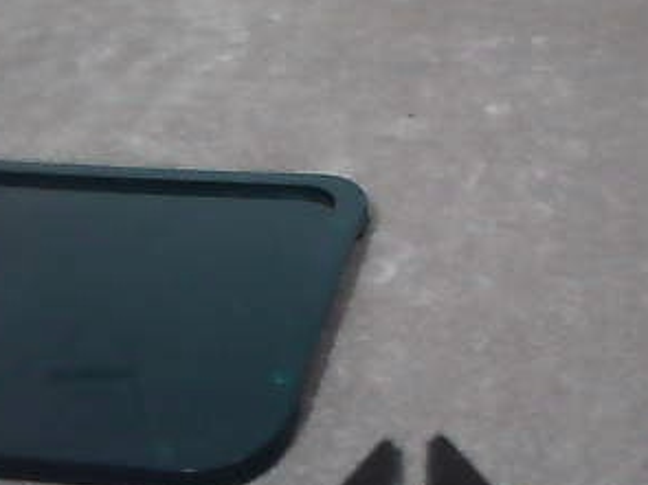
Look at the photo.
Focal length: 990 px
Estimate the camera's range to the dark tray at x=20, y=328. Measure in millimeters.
344 millimeters
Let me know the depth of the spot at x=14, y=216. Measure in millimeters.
408 millimeters
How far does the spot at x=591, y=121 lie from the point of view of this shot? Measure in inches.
17 inches
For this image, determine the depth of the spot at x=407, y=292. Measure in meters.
0.35 meters
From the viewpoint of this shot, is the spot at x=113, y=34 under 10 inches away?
nope
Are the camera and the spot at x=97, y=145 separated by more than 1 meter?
nope
